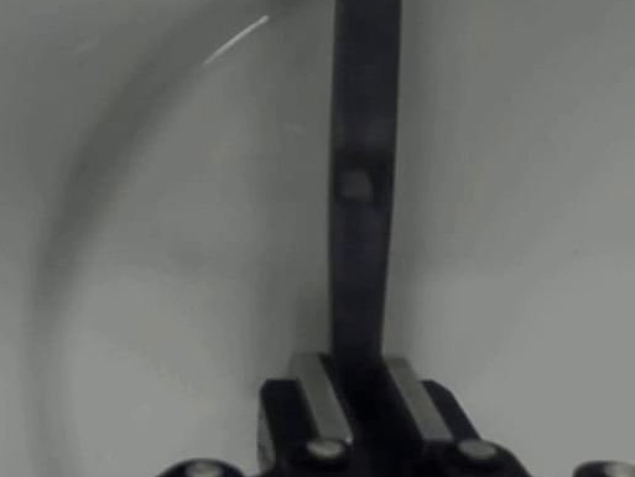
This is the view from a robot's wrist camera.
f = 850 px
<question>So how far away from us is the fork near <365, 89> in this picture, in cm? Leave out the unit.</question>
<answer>15.3</answer>
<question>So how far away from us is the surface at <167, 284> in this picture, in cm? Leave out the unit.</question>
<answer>16.3</answer>
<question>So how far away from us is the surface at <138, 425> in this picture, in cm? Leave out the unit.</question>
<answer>16.4</answer>
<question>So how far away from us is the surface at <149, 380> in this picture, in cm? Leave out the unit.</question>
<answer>16.4</answer>
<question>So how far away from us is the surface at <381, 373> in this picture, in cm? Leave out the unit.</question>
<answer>16.2</answer>
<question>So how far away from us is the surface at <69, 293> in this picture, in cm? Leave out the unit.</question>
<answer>15.9</answer>
